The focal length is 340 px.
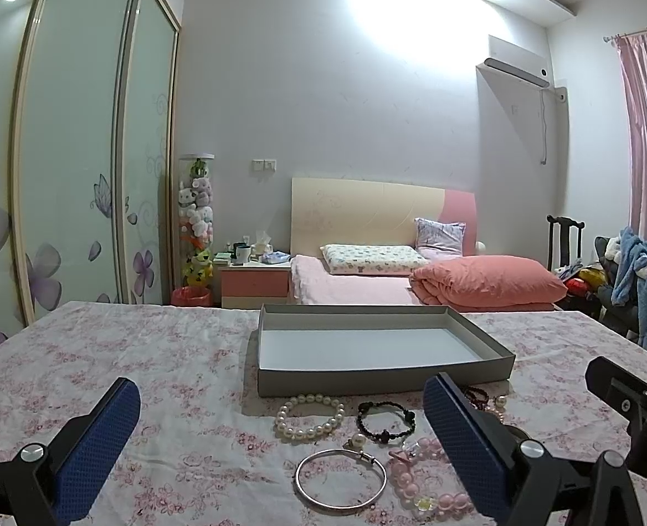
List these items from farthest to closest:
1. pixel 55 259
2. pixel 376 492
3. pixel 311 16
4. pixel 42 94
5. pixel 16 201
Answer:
pixel 311 16
pixel 55 259
pixel 42 94
pixel 16 201
pixel 376 492

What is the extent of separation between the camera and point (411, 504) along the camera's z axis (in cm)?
20.5

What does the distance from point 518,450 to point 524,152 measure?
132.73 inches

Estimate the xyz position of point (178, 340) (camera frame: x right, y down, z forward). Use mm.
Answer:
(-206, 110, 448)

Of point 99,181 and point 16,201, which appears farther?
point 99,181

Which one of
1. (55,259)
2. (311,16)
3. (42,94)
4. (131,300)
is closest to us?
(42,94)

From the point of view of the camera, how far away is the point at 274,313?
1.739 ft

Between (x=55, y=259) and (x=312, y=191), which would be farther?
(x=312, y=191)

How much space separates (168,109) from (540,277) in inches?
99.28

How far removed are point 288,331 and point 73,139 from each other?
119.0 centimetres

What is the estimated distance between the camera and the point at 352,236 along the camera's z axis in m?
2.480

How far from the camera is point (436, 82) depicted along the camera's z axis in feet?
7.992

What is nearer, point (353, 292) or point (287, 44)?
point (353, 292)

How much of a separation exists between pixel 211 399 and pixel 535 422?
35.9cm

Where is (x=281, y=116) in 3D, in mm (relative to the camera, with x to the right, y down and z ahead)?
(-281, -1068, 2321)

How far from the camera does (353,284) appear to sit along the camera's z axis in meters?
1.895

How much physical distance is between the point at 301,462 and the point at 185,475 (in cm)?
9.5

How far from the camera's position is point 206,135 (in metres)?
2.258

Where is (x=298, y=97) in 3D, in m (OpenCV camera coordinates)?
(-0.153, -1.223, 2.314)

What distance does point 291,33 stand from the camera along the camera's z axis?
220.5 centimetres

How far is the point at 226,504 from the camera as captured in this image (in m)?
0.194

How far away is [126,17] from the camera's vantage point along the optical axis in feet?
3.970

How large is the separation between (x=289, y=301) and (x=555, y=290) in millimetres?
1536
